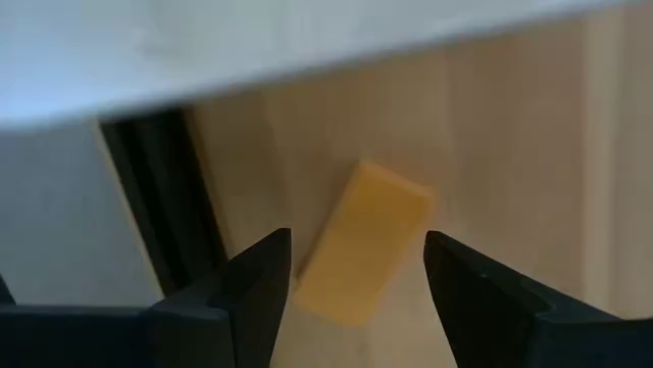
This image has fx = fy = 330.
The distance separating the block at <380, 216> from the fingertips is 0.9 in.
